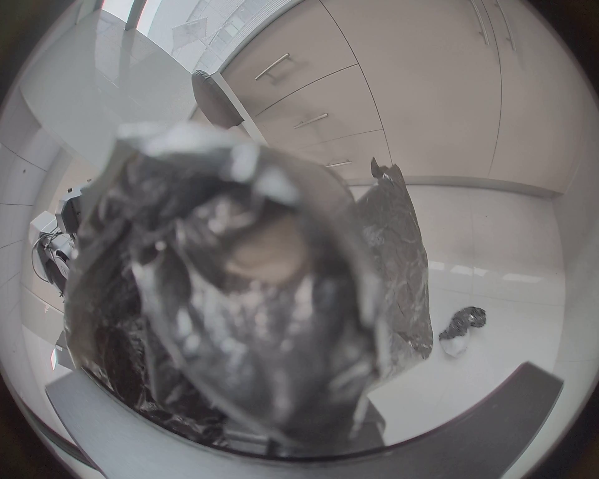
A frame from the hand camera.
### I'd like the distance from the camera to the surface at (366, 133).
Roughly 47.6cm.

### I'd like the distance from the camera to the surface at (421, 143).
Roughly 40.5cm.

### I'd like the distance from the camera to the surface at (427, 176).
Roughly 55.8cm.

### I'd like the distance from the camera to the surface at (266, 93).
Roughly 44.6cm.

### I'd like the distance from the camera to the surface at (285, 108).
Roughly 49.2cm.

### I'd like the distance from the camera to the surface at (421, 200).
Roughly 59.1cm.

